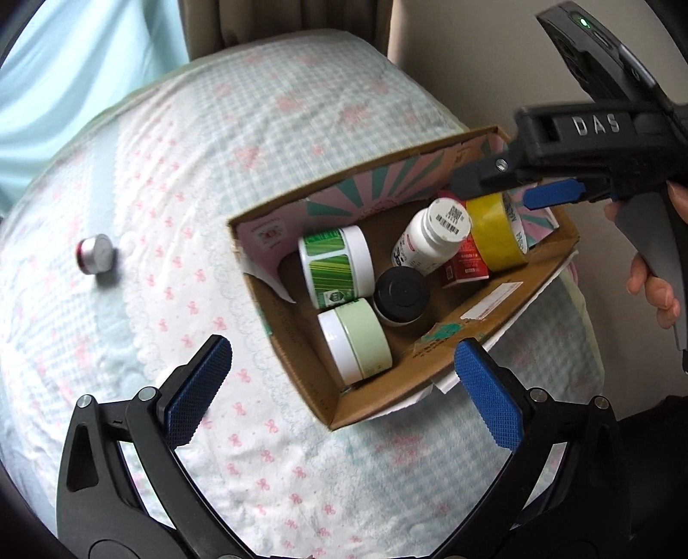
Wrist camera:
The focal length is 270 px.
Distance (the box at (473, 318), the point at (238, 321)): 23.5 centimetres
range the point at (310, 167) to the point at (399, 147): 13.0 centimetres
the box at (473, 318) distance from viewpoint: 20.9 centimetres
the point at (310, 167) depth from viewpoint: 32.7 centimetres
